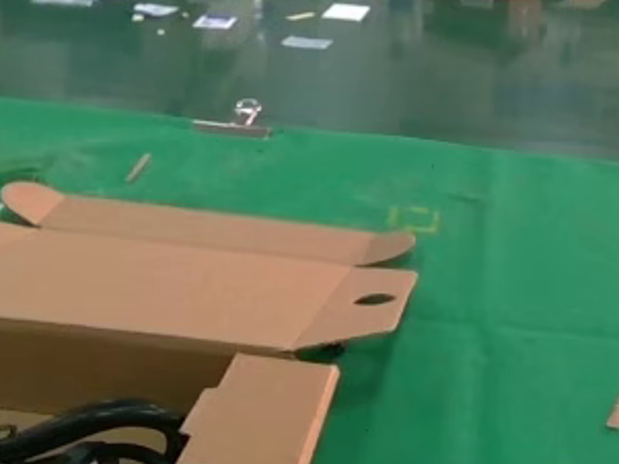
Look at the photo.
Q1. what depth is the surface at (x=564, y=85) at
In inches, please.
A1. 119.0 in

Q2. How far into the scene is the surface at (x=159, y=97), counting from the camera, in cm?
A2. 288.7 cm

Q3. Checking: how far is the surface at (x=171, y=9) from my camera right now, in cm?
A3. 365.7 cm

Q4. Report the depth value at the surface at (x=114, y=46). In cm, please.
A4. 331.0 cm

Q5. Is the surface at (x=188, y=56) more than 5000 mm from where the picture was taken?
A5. nope

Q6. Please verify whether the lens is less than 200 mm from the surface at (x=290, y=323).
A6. nope

